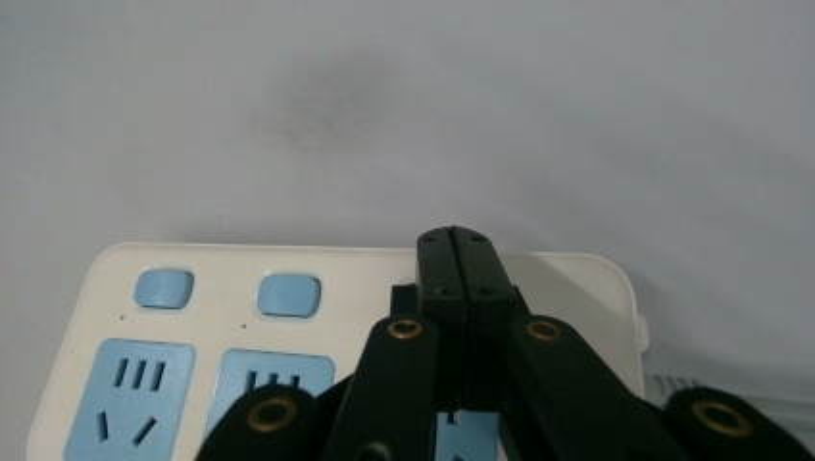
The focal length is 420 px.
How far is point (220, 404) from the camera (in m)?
0.112
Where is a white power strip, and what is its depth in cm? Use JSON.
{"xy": [575, 287], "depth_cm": 10.5}
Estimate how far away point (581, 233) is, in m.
0.135
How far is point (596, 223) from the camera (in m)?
0.135
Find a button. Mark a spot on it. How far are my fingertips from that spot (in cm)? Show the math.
Where the fingertips would meet: pixel (439, 254), depth ≈ 11.2 cm
Button: pixel (289, 292), depth ≈ 12.0 cm
Ahead = object depth − fingertip depth = 12.0 − 11.2 = 0.8 cm
Right of the fingertips ≈ -4.2 cm
Down from the fingertips ≈ 1.1 cm
Straight-line distance = √(ahead² + right² + down²) = √(0.8² + (-4.2)² + 1.1²) = 4.4 cm
